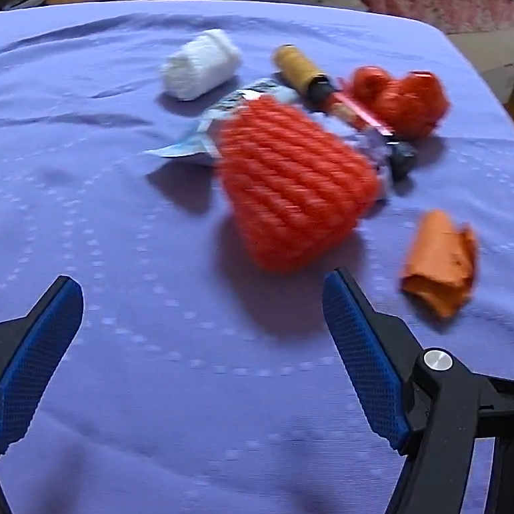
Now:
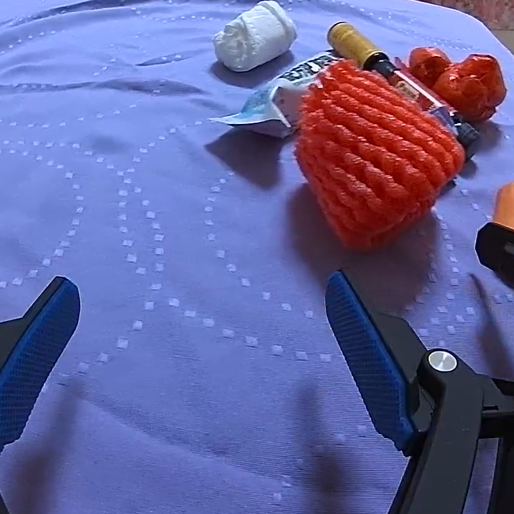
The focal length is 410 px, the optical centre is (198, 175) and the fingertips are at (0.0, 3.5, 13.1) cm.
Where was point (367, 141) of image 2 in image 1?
[276, 173]
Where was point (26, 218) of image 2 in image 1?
out of view
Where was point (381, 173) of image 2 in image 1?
[288, 203]
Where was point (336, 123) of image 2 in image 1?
[247, 158]
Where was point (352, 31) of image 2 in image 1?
[296, 53]
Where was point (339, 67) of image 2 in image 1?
[257, 102]
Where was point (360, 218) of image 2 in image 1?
[271, 245]
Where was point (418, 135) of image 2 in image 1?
[326, 166]
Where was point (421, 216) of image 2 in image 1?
[338, 239]
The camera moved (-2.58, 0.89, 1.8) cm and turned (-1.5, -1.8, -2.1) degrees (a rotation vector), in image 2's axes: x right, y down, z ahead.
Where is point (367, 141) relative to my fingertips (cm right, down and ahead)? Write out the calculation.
In image 1: (276, 173)
Lens distortion: too large to triangulate
Estimated depth: about 14.0 cm
Right of the camera: about 6.2 cm
Down from the camera: about -1.2 cm
Offset = (right, down, depth) - fingertips = (6.2, -1.2, 14.0) - (0.0, 3.5, 13.1) = (6.2, -4.7, 0.9) cm
Between the fingers? no
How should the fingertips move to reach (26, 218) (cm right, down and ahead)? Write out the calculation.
In image 1: out of view, so can't triangulate
Estimated depth: about 17.7 cm
Right of the camera: about -8.0 cm
Down from the camera: about 2.0 cm
Offset = (right, down, depth) - fingertips = (-8.0, 2.0, 17.7) - (0.0, 3.5, 13.1) = (-8.0, -1.5, 4.6) cm
Between the fingers? no
